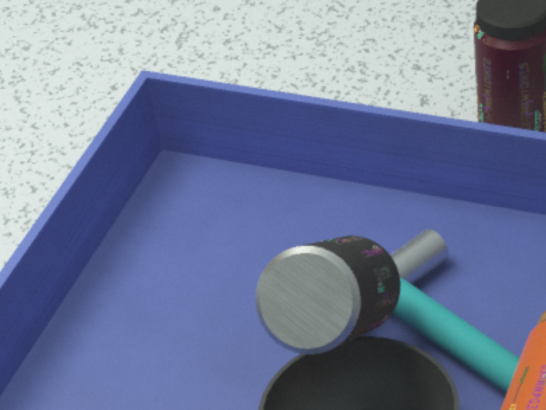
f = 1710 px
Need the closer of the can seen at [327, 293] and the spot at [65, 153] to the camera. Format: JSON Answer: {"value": "can seen at [327, 293]"}
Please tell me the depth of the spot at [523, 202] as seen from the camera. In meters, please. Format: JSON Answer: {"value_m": 1.26}
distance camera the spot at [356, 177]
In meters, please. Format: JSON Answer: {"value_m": 1.30}
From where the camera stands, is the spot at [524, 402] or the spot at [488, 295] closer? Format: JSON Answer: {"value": "spot at [524, 402]"}
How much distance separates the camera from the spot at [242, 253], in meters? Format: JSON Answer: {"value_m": 1.26}
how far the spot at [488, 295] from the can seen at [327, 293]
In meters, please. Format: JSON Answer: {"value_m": 0.21}
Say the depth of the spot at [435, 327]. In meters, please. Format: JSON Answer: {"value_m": 1.15}
